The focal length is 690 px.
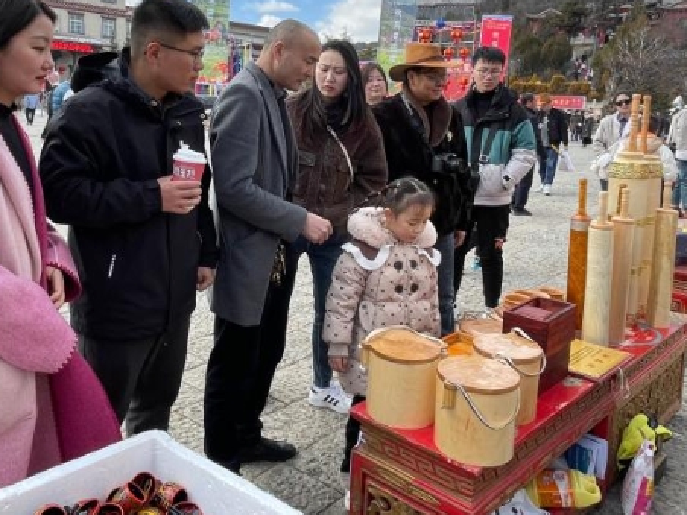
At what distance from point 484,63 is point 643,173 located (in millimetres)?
1898

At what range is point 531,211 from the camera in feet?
30.4

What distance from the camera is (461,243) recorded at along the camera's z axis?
3.97 m

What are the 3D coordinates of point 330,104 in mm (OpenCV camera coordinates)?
(-54, -629, 2821)

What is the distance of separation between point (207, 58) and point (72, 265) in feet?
60.8

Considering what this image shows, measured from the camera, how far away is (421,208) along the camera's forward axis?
7.86 feet

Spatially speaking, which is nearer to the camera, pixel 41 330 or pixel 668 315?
pixel 41 330

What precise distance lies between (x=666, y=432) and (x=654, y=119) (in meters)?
14.1

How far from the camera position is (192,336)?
13.4ft

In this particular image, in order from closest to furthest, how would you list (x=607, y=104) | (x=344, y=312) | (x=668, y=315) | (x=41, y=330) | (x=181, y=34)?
1. (x=41, y=330)
2. (x=181, y=34)
3. (x=344, y=312)
4. (x=668, y=315)
5. (x=607, y=104)

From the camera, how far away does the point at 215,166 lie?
2.18 meters

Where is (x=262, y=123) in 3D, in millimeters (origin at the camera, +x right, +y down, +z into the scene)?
(-266, -436, 2235)

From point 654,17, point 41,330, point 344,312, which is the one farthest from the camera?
point 654,17

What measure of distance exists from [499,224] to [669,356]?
1713mm

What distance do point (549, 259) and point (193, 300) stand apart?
5.11 metres

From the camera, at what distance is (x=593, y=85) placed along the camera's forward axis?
4470 centimetres

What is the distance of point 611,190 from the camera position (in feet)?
8.75

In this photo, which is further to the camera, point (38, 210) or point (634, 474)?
point (634, 474)

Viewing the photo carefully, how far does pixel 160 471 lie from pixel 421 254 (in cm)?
134

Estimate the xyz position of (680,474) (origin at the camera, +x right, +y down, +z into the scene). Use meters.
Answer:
(1.35, 0.87, 2.81)

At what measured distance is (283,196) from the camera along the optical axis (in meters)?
2.39

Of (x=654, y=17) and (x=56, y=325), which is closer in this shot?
(x=56, y=325)

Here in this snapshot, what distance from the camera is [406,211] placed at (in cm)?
240
